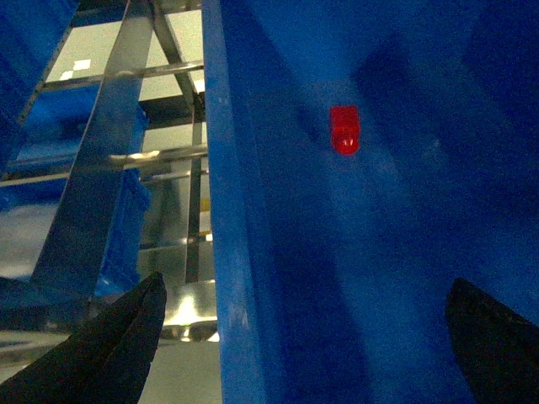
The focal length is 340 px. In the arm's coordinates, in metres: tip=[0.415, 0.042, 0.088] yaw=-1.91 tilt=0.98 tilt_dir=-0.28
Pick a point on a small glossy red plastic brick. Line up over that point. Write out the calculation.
Small glossy red plastic brick: pixel (344, 130)
Going straight down, the gripper lands at: (305, 340)
Offset right in the picture ≈ 0.049 m
Offset up in the picture ≈ 0.230 m
Picture right, in the arm's axes = (cos(yaw), sin(yaw)) = (cos(-1.91), sin(-1.91)) = (-0.333, -0.943)
Picture up, in the arm's axes = (-sin(yaw), cos(yaw)) = (0.943, -0.333)
Move = offset right · picture right + offset up · picture up = 0.049 · (-0.333, -0.943) + 0.230 · (0.943, -0.333) = (0.201, -0.123) m
Target = tip + move = (0.415, 0.042) + (0.201, -0.123) = (0.616, -0.081) m
Length of the move = √(0.201² + (-0.123)²) = 0.236 m
Lined up before moving (within 0.02 m)? 0.236 ≥ 0.02, so no
